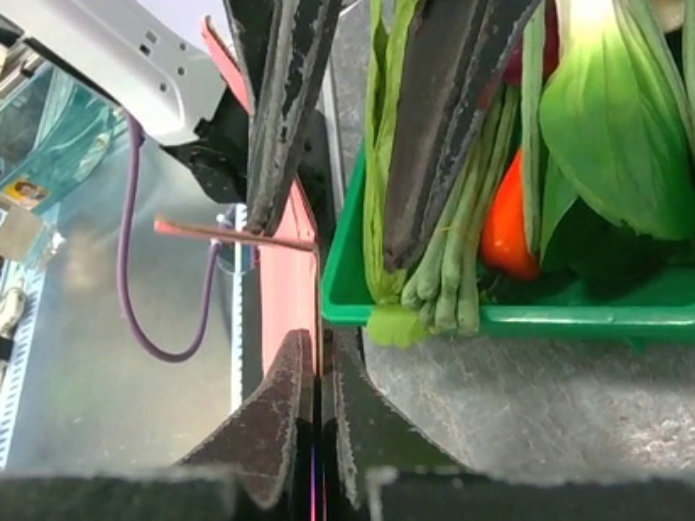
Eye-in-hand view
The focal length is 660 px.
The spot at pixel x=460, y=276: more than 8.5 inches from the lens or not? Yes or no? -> Yes
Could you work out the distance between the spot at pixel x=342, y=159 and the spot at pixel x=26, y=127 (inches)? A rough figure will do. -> 26 inches
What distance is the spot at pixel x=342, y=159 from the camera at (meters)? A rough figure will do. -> 0.60 meters
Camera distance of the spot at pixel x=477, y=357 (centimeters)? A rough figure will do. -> 43 centimeters
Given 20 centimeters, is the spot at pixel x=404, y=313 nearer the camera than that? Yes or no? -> No
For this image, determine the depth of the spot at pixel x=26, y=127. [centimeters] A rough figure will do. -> 102 centimeters
